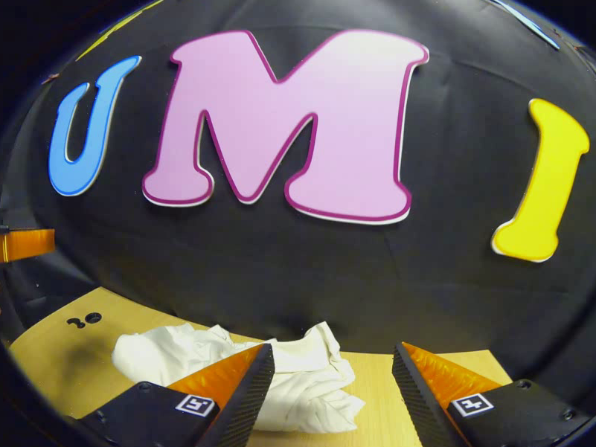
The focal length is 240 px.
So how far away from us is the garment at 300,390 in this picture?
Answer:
About 0.314 m.
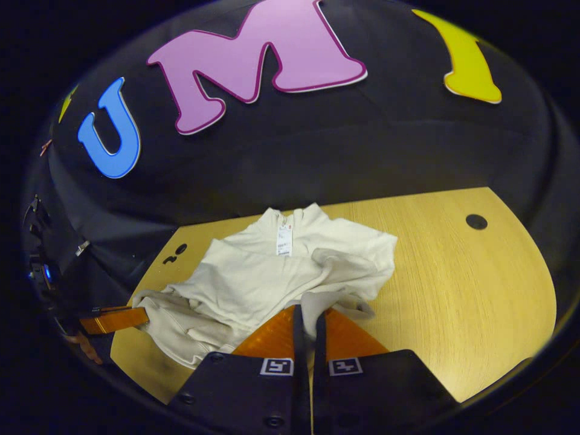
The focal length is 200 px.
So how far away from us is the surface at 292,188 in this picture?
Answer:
About 0.485 m.
